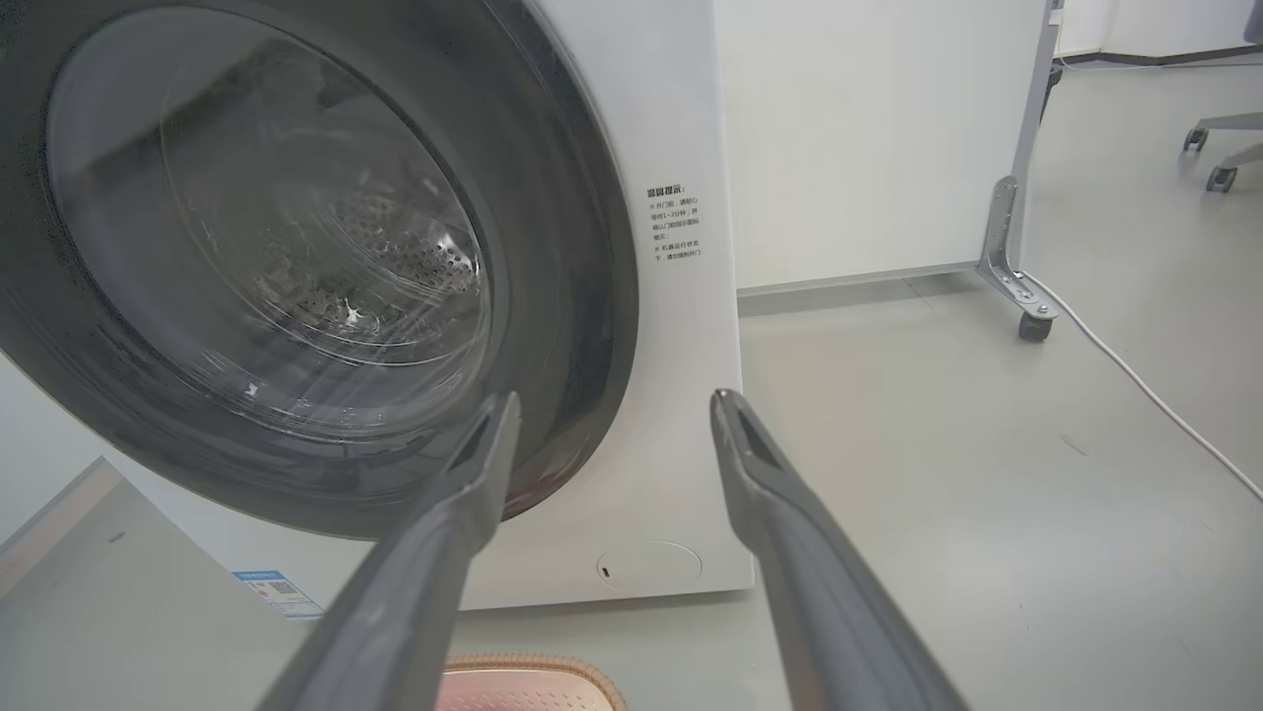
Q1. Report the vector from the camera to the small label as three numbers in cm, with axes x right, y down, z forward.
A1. (2.5, -8.5, 27.9)

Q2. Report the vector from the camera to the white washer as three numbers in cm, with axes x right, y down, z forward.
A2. (-0.5, 16.9, 44.7)

